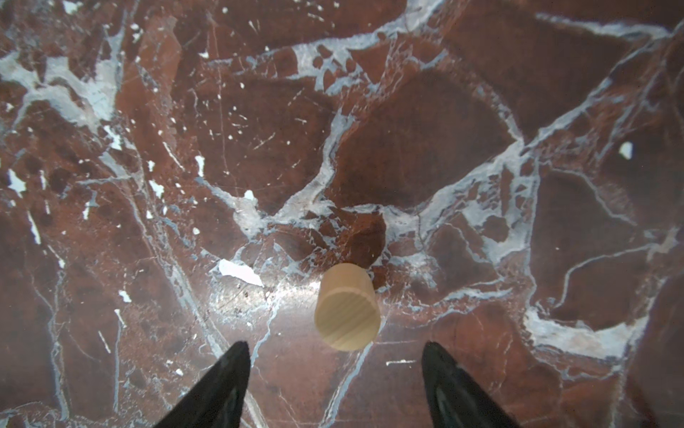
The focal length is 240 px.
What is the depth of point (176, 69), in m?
0.119
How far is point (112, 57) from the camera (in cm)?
12.0
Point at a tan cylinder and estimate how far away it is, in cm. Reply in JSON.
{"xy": [347, 308], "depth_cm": 10.7}
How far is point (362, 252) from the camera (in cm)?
13.2
